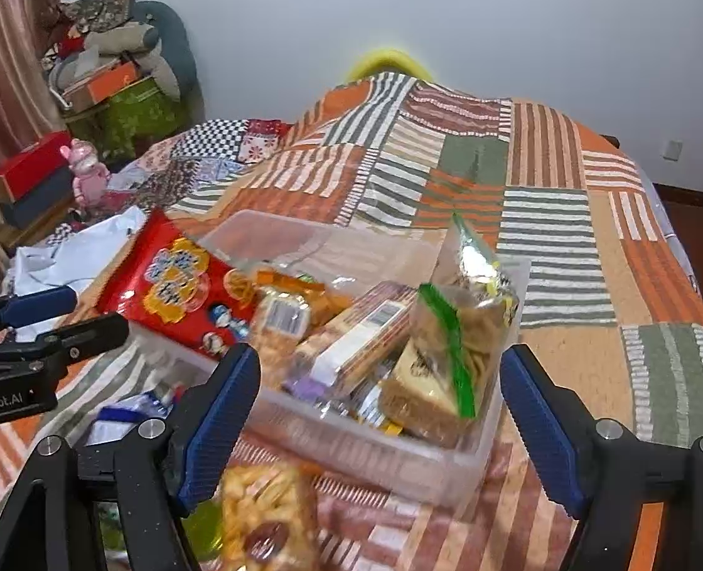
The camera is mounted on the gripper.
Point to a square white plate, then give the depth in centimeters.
I don't see any square white plate in this image.
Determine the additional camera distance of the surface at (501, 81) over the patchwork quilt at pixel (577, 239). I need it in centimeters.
The surface at (501, 81) is farther by 84.6 cm.
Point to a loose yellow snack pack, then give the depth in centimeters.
(270, 521), 16.9 cm
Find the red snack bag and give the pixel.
(176, 290)
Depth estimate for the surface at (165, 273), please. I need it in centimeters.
I'd estimate 23.9 cm.
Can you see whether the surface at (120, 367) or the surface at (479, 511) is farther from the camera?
The surface at (120, 367), it's more distant.
